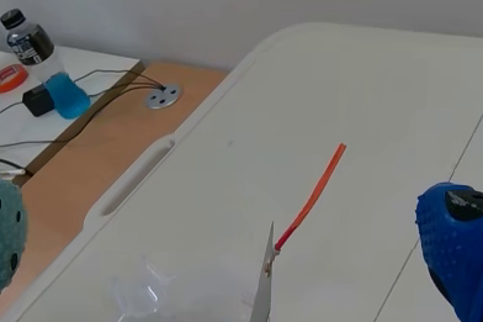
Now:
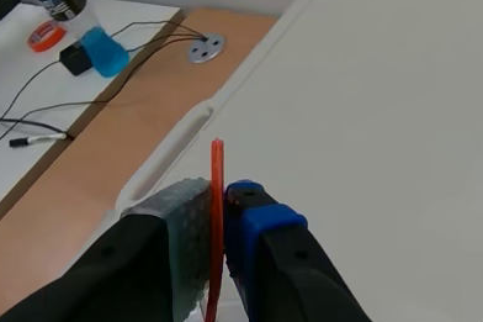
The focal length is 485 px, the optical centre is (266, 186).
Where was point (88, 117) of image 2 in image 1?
[47, 155]
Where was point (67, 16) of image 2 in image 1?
[35, 61]
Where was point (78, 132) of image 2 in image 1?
[37, 169]
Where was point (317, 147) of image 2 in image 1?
[261, 172]
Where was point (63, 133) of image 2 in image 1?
[22, 169]
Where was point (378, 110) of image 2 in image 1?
[311, 144]
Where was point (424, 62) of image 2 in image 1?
[347, 108]
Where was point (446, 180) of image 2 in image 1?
[361, 197]
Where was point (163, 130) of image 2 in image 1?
[121, 168]
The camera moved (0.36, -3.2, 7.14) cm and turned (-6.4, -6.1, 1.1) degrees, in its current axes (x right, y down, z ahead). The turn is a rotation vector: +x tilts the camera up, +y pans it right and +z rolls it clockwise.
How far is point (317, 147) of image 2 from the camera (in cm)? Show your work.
Match in image 1: (261, 172)
Lens distortion: small
Without the rotation = (261, 172) rotated by (6.4, 6.1, -1.1) degrees = (312, 117)
Shift in y = 117 − 147 = -30 px
Pixels from centre = 117 − 186 = -69 px
Depth = (focal length × move down − pixels from centre × move ahead) ÷ shift = (485 × (-3.2) − (-69) × 7.14) ÷ (-30) = (-1552 − (-492.66)) ÷ (-30) = -1059.34 ÷ (-30) = 35.3 cm
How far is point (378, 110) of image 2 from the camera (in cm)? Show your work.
Match in image 1: (311, 144)
Lens distortion: small
Without the rotation = (311, 144) rotated by (6.4, 6.1, -1.1) degrees = (364, 86)
Shift in y = 86 − 110 = -24 px
Pixels from centre = 86 − 186 = -100 px
Depth = (focal length × move down − pixels from centre × move ahead) ÷ shift = (485 × (-3.2) − (-100) × 7.14) ÷ (-24) = (-1552 − (-714)) ÷ (-24) = -838 ÷ (-24) = 34.9 cm
